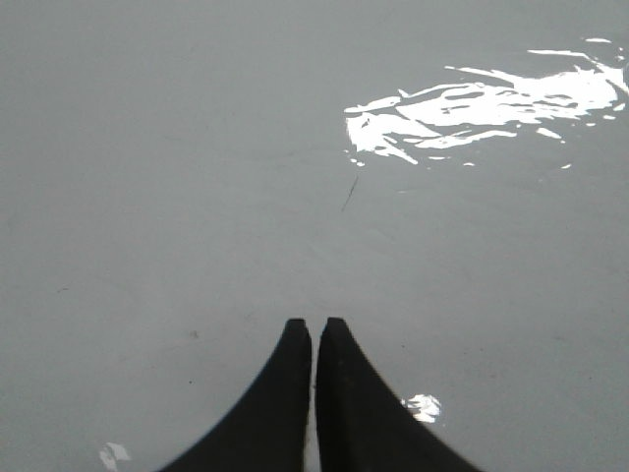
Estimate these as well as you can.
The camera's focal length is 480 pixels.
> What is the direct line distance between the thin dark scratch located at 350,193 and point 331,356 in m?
0.111
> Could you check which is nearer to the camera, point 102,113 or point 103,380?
point 103,380
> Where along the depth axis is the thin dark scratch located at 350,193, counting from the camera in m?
0.199
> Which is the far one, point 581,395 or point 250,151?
point 250,151
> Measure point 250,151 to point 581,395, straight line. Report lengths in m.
0.155
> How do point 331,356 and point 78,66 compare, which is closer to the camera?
point 331,356
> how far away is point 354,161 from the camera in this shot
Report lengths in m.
0.203
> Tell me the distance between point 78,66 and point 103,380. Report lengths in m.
0.145
